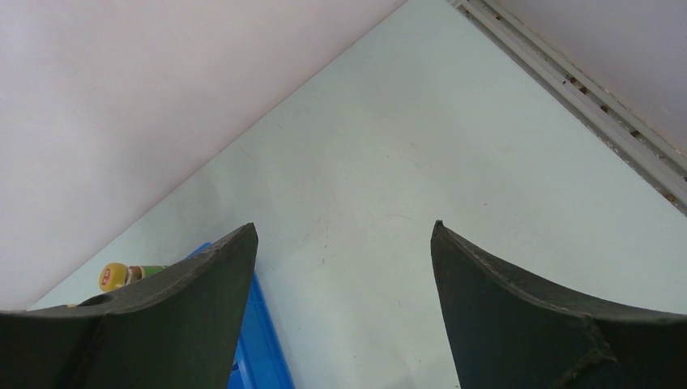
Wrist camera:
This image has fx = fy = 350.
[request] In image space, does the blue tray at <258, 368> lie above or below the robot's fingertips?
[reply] below
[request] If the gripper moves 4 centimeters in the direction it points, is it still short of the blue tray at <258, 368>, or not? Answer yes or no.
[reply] no
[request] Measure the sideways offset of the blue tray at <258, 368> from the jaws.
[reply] 10.6 centimeters to the left
